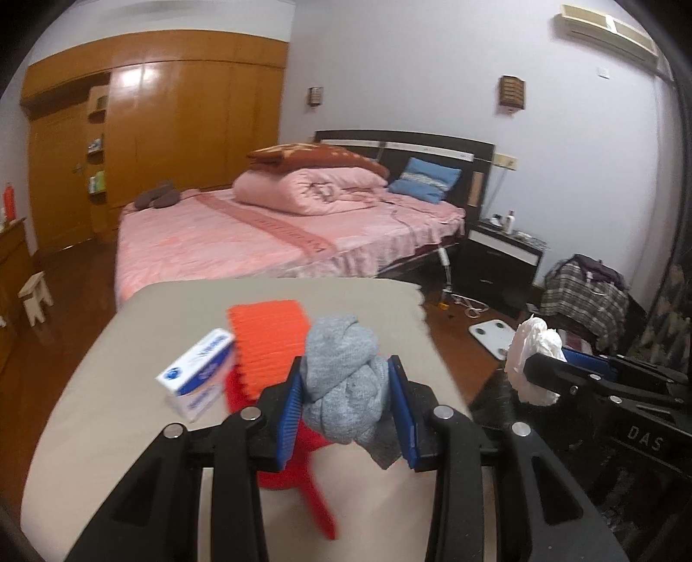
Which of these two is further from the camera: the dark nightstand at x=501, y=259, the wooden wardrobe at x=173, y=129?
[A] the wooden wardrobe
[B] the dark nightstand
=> A
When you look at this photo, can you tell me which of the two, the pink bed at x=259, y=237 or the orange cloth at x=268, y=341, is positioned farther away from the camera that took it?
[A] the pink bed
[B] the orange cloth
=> A
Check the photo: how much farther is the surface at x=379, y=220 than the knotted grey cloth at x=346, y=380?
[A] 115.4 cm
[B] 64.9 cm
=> A
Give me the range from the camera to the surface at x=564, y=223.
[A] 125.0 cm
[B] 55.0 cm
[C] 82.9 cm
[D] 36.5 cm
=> A
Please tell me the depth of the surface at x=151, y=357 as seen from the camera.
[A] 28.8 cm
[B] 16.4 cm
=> A
